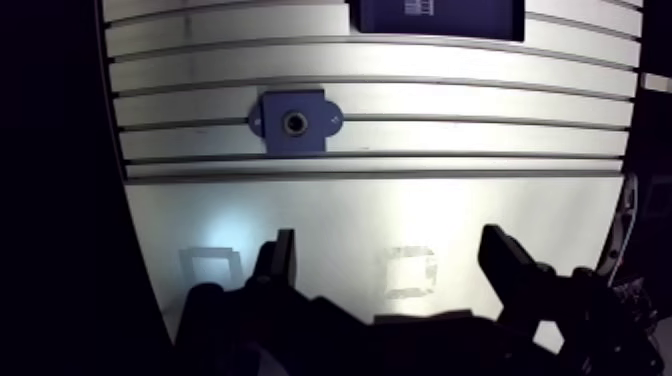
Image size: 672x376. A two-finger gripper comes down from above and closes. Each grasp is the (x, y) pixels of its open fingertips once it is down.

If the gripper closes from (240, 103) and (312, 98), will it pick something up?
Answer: No

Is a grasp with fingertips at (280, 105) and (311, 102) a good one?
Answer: No

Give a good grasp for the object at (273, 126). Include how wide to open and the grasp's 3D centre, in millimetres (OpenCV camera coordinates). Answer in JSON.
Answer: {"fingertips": [[290, 85], [299, 154]], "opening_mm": 90, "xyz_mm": [-33, -90, 475]}

